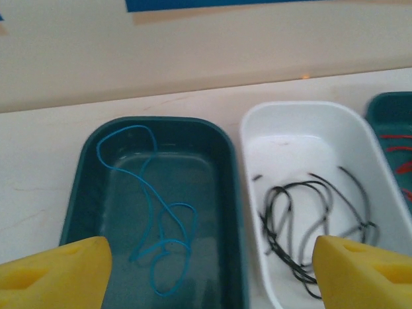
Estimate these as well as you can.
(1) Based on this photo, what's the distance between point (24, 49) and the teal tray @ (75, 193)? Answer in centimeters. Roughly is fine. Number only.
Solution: 18
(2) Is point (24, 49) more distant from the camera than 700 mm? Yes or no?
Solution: No
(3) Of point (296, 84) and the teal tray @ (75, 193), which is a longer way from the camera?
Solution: point (296, 84)
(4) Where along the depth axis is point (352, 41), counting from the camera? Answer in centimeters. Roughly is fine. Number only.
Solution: 40
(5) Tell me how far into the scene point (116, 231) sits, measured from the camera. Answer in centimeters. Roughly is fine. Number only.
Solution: 29
